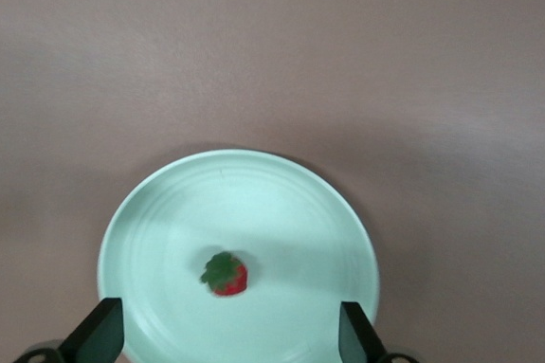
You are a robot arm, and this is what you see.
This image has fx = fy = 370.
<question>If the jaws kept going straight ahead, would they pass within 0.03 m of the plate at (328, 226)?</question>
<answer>nope</answer>
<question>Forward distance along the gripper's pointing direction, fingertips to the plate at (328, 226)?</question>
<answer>approximately 0.102 m</answer>
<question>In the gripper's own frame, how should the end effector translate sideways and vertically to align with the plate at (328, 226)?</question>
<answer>right: 0.063 m and up: 0.022 m</answer>
